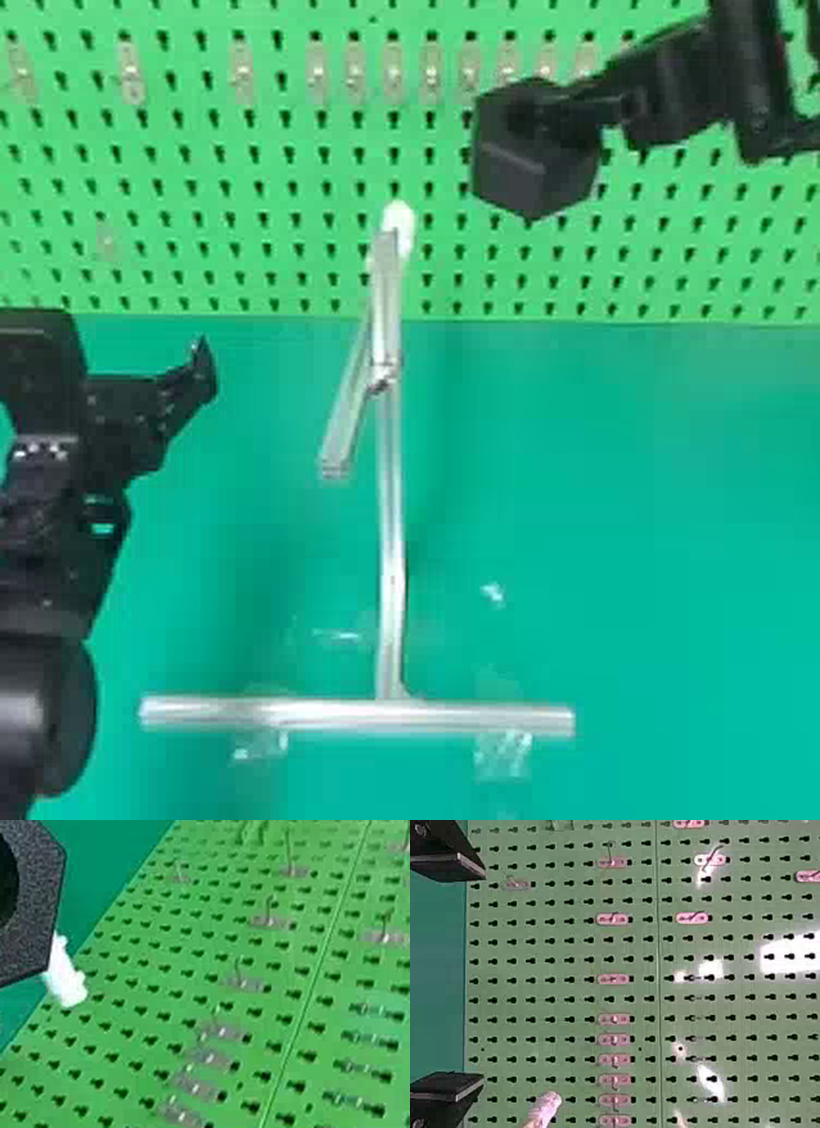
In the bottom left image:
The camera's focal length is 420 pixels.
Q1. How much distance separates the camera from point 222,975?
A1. Around 75.8 centimeters

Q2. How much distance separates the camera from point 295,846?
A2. Around 94.4 centimeters

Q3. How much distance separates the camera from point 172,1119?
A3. Around 60.5 centimeters

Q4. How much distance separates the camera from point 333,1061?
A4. Around 61.0 centimeters

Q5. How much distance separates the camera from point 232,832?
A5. Around 103.8 centimeters

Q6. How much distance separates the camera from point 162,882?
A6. Around 97.6 centimeters

